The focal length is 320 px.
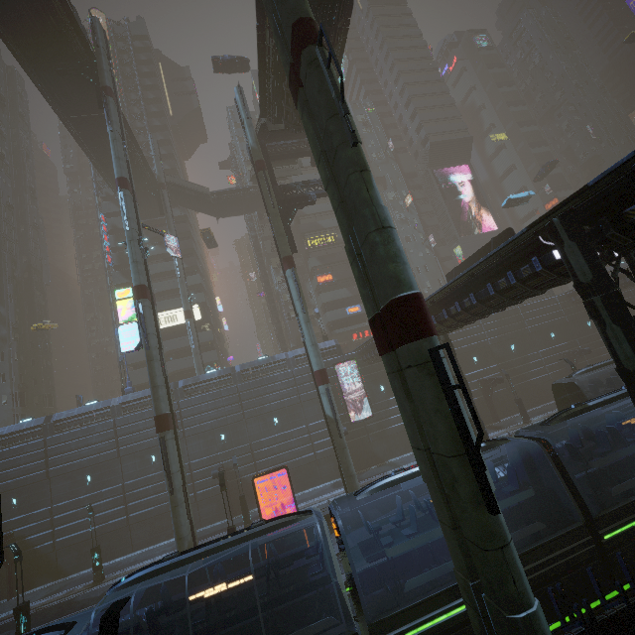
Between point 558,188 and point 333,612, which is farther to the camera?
point 558,188

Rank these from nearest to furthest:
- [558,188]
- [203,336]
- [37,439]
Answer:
[37,439] < [203,336] < [558,188]

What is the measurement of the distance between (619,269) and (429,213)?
53753 mm

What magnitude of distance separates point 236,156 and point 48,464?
51280 mm

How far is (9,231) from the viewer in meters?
50.7

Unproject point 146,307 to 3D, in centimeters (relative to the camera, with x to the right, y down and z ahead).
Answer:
(-1178, -72, 2184)

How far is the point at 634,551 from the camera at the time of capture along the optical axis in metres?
10.7

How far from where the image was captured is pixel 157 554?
86.1ft

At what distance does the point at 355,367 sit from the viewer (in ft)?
117

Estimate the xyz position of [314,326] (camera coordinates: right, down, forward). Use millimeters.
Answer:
(-542, 1470, 49531)

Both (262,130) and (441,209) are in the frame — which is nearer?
(262,130)

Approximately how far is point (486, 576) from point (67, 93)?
4389 cm

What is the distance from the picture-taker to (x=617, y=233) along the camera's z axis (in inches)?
370

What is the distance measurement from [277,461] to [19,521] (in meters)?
22.7

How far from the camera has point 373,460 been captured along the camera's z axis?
33469mm

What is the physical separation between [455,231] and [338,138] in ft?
178

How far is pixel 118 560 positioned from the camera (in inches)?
1089

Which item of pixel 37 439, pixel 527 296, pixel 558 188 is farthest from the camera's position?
pixel 558 188

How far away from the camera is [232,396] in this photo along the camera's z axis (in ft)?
108

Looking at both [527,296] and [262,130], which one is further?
[262,130]

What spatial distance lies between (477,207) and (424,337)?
66.6 metres

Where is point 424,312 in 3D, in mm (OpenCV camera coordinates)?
(2479, -127, 7379)

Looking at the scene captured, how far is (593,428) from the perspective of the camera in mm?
19578
